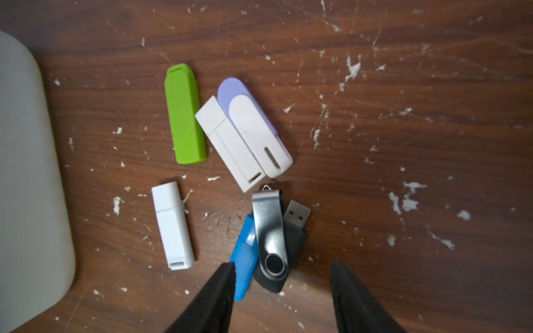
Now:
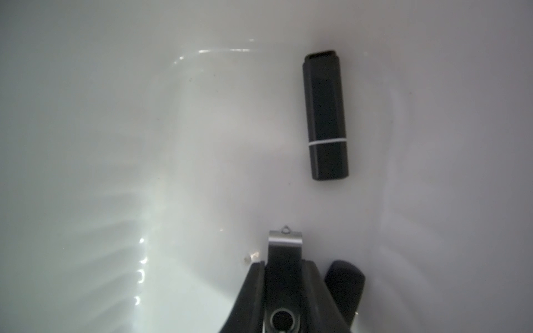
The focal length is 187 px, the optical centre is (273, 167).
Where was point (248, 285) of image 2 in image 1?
on the gripper
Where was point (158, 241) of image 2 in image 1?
out of view
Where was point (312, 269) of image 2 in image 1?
on the gripper
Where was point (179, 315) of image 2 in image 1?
out of view
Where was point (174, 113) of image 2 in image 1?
out of view
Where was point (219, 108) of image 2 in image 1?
out of view
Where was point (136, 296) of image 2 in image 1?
out of view
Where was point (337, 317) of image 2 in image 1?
on the gripper
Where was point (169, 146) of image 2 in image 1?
out of view
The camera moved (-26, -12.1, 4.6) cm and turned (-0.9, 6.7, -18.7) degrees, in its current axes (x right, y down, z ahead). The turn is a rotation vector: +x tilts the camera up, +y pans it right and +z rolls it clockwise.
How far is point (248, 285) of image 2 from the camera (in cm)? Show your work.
Match in image 1: it moves with the camera, so can't triangulate
Estimated depth ≈ 7.3 cm
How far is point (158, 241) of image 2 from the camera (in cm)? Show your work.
Match in image 1: out of view, so can't triangulate
Estimated depth ≈ 11.7 cm
